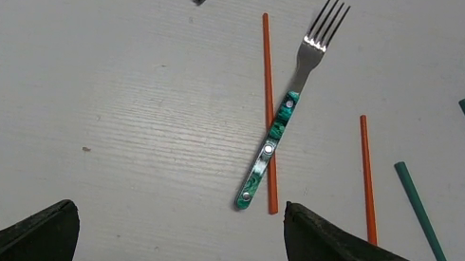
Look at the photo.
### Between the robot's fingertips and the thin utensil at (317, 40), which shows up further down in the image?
The robot's fingertips

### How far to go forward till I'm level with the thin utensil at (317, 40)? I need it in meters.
0.238m

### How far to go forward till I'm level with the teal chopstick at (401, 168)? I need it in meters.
0.139m

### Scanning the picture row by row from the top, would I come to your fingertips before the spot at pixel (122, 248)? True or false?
True

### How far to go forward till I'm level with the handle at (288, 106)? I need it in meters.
0.171m

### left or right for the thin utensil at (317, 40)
Right

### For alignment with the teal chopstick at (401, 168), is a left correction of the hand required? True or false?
False

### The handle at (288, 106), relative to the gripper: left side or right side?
Right

